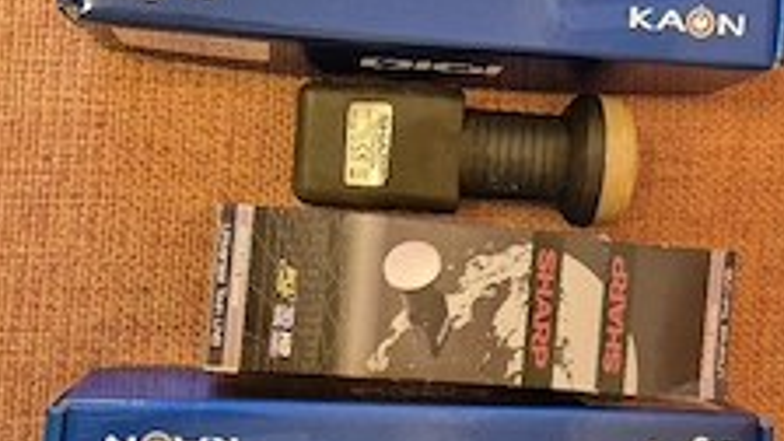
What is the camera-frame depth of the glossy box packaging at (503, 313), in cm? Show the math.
Edge pixels: (212, 286), (727, 323)
Actual span across the view: about 23.4 cm
Span in the image = sqrt((727 - 212)^2 + (323 - 286)^2) = 516 px
Focal length: about 930 px
Distance = focal length * actual span / span in the image = 930 * 23.4 / 516 = 42.2 cm
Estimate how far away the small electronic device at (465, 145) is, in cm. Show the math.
Edge pixels: (295, 141), (638, 165)
Actual span across the view: about 15.6 cm
Span in the image = sqrt((638 - 295)^2 + (165 - 141)^2) = 344 px
Distance = focal length * actual span / span in the image = 930 * 15.6 / 344 = 42.2 cm
